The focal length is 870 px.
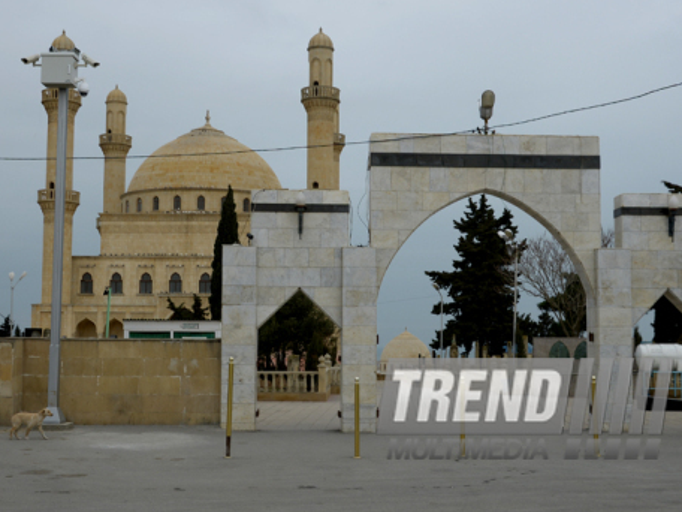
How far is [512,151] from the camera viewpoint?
1715 centimetres

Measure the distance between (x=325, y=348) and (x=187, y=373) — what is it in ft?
59.8

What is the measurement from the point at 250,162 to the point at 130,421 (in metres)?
58.4

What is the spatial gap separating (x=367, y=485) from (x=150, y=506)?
2.68m

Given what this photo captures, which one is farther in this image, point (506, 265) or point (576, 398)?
point (506, 265)

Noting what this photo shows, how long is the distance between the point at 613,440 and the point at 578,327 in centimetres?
2851

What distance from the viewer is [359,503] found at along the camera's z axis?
350 inches

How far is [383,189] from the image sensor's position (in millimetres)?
16915

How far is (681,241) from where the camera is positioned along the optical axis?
17.4 m

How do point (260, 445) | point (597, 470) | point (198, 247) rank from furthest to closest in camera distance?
1. point (198, 247)
2. point (260, 445)
3. point (597, 470)

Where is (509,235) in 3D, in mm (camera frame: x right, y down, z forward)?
(6890, -831, 35707)

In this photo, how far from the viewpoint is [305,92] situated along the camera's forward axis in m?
48.5

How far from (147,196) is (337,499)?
215ft

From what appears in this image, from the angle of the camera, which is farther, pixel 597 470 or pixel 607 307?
pixel 607 307

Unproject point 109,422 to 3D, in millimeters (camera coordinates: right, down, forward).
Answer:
(-4649, 3353, 17396)

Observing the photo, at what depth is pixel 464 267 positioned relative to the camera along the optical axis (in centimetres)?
4662

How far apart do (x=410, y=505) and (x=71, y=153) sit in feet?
156

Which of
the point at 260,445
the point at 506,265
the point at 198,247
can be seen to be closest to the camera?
the point at 260,445

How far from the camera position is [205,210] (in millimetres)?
71061

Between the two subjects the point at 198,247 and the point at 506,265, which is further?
the point at 198,247

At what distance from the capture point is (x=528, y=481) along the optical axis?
10437mm

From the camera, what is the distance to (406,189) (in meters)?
17.0

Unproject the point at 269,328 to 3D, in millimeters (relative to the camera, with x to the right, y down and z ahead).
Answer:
(-2780, 2832, 33887)
